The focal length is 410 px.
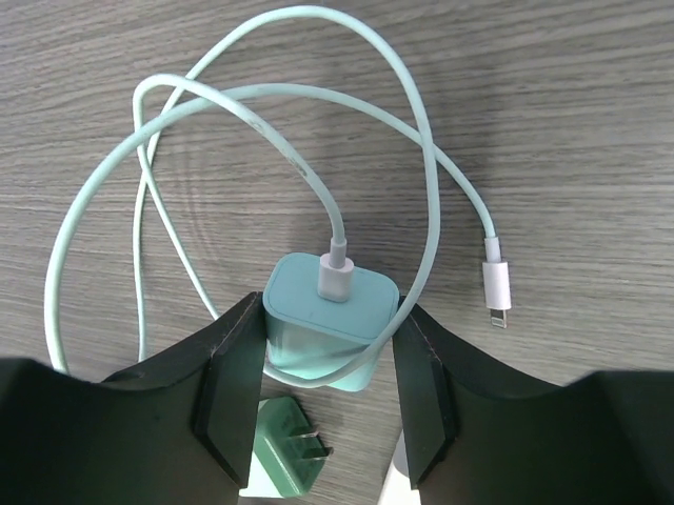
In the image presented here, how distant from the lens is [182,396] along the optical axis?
0.209 feet

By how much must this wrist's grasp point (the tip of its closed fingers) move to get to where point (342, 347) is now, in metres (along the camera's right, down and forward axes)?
(0.004, 0.011, -0.025)

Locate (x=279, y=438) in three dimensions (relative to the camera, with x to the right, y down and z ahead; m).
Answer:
(-0.026, 0.082, 0.181)

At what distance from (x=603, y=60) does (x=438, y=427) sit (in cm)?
10.3

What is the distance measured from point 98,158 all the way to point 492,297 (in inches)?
7.18

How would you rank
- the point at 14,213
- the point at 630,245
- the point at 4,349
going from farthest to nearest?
the point at 4,349 > the point at 14,213 > the point at 630,245

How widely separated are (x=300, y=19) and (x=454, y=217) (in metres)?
0.082

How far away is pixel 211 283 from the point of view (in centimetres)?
19.3

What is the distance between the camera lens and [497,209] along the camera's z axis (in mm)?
132

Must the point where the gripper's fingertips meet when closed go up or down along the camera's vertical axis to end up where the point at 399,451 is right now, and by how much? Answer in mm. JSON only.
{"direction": "down", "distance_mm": 62}

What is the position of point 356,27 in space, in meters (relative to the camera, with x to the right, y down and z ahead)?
(0.005, -0.068, 0.124)

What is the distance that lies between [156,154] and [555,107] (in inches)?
6.03

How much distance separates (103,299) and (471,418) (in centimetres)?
22.8

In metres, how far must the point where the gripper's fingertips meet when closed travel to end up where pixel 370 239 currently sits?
0.027

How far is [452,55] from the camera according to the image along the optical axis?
121 millimetres

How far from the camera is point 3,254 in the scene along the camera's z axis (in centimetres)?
25.3

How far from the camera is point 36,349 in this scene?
281 millimetres

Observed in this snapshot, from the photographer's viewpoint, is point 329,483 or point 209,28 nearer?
point 209,28

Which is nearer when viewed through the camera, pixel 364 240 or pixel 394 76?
pixel 394 76

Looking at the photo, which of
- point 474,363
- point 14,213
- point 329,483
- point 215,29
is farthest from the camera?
point 14,213

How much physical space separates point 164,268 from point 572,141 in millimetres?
178

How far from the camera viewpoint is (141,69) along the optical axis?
0.539 ft

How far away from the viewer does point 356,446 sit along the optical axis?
195 mm

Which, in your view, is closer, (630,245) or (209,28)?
(630,245)

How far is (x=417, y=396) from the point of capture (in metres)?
0.099

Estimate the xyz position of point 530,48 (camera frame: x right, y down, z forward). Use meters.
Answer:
(0.053, -0.056, 0.113)

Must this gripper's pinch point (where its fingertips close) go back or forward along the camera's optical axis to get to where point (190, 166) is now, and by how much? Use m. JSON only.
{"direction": "forward", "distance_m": 0.023}
